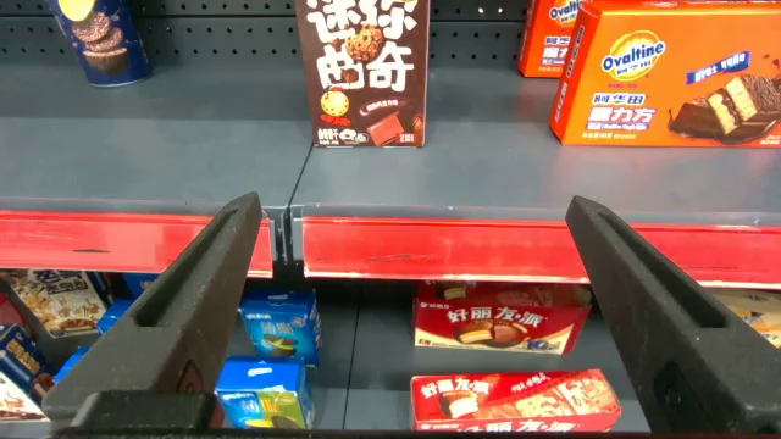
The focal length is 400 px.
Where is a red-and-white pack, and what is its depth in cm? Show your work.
Location: (532, 401)
Opposite edges: (413, 404), (618, 400)
Apparent size = √((618 - 413)² + (404 - 400)²) = 205 px
Real size ≈ 23.9 cm
Distance = focal length × real size / apparent size = 400 × 23.9 / 205 = 46.6 cm
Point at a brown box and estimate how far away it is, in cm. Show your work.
Location: (364, 35)
Opposite edges: (305, 73), (426, 73)
Apparent size = 426 - 305 = 121 px
Real size ≈ 9.1 cm
Distance = focal length × real size / apparent size = 400 × 9.1 / 121 = 30.1 cm
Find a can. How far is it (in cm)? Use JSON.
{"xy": [95, 20], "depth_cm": 39.7}
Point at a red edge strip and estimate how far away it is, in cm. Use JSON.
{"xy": [131, 243], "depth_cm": 27.4}
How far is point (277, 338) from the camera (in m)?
0.59
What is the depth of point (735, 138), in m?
0.32
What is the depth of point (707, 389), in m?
0.07
